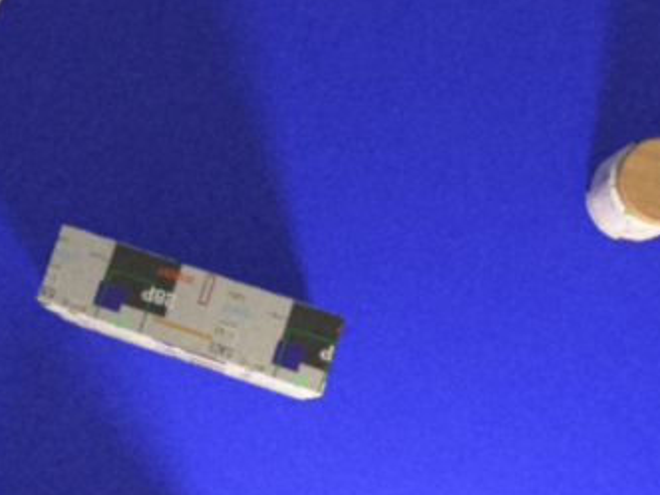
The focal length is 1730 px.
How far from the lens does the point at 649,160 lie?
134.6 cm

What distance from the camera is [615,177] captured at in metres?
1.36

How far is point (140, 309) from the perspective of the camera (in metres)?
1.13

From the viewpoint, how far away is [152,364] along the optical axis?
4.652 ft

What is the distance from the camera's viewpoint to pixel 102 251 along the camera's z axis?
1.13 metres

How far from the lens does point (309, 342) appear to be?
1.14 metres
